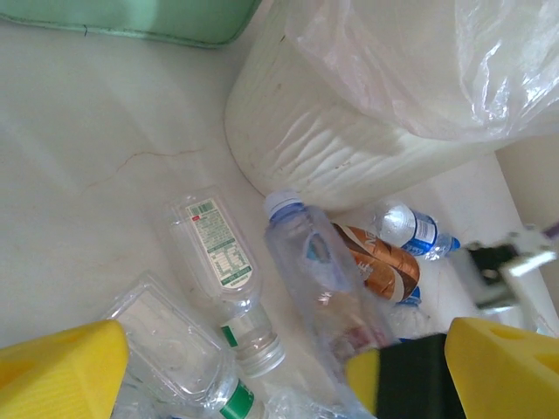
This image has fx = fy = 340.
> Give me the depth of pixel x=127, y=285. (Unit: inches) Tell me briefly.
The depth of pixel x=127, y=285 is 11.5 inches.
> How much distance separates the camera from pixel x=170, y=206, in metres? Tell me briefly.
The distance from the camera to pixel x=170, y=206 is 0.301 metres.
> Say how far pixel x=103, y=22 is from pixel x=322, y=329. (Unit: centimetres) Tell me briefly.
The estimated distance from pixel x=322, y=329 to pixel x=103, y=22 is 35.7 centimetres.
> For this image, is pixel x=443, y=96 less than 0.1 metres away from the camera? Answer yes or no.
No.
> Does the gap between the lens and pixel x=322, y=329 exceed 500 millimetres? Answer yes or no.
No.
